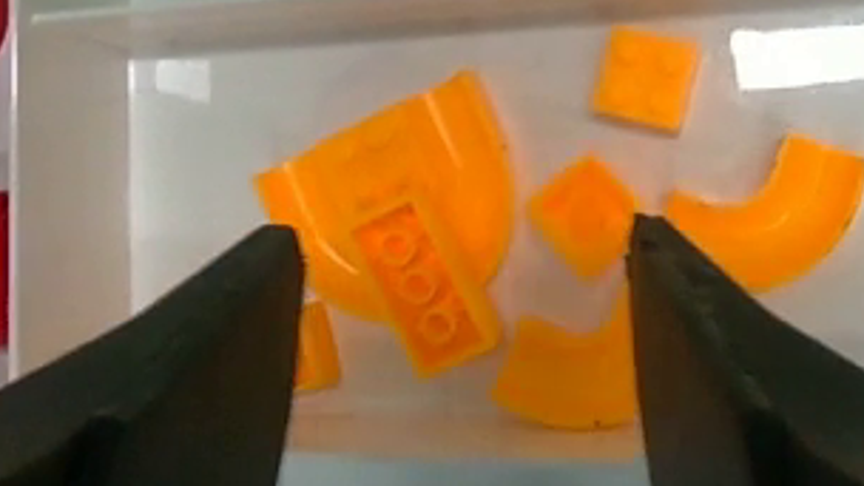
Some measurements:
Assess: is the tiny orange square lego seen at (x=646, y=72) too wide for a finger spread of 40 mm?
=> no
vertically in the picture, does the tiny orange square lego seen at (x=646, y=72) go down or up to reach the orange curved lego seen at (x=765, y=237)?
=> down
